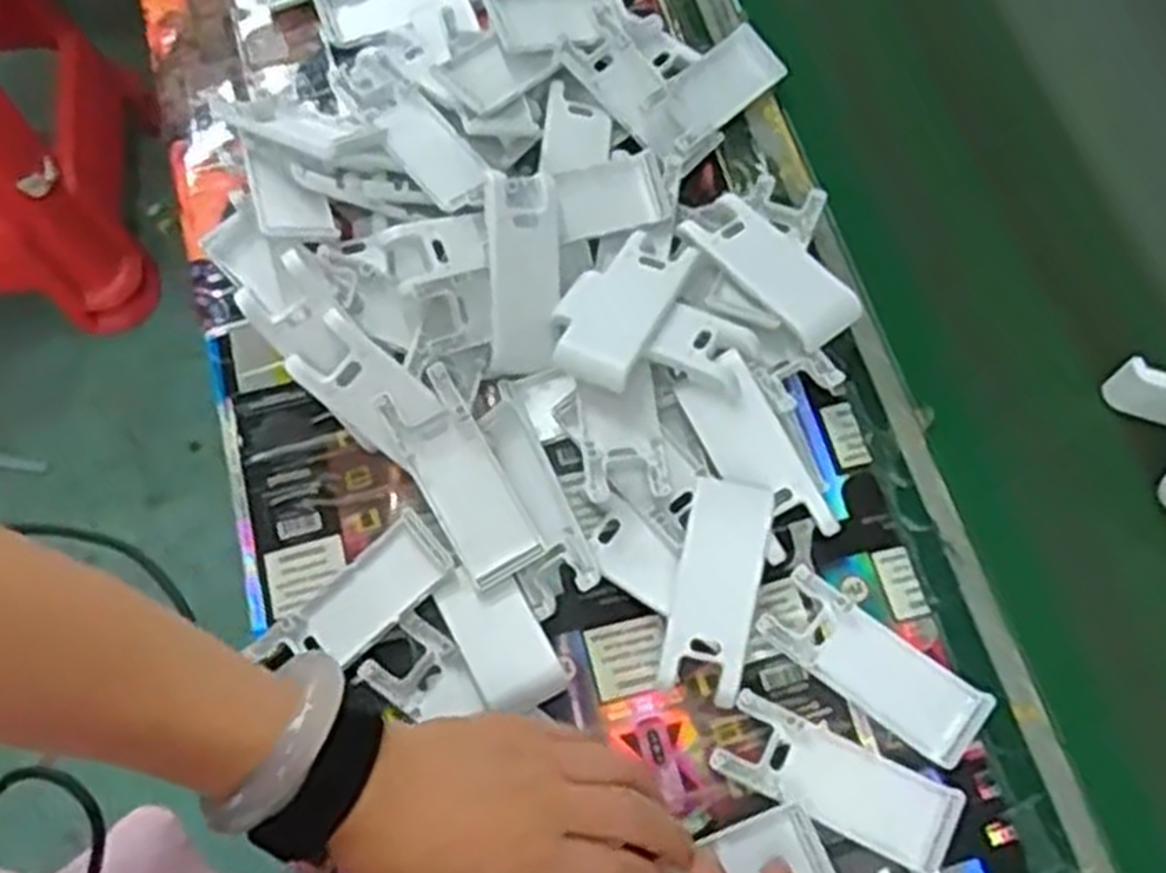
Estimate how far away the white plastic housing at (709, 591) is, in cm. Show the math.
Opposite edges: (759, 487), (717, 704)
Actual size ≈ 10.5 cm
Size in pixels = √((759 − 717)² + (704 − 487)²) = 221 px
Focal length ≈ 1070 px
Depth = focal length × actual size / size in pixels = 1070 × 10.5 / 221 = 50.8 cm
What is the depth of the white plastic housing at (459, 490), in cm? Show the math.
Opposite edges: (383, 395), (492, 584)
Actual size ≈ 10.7 cm
Size in pixels = √((492 − 383)² + (584 − 395)²) = 218 px
Depth = focal length × actual size / size in pixels = 1070 × 10.7 / 218 = 52.5 cm
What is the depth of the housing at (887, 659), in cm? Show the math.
Opposite edges: (760, 616), (963, 756)
Actual size ≈ 11.6 cm
Size in pixels = √((963 − 760)² + (756 − 616)²) = 247 px
Depth = focal length × actual size / size in pixels = 1070 × 11.6 / 247 = 50.3 cm
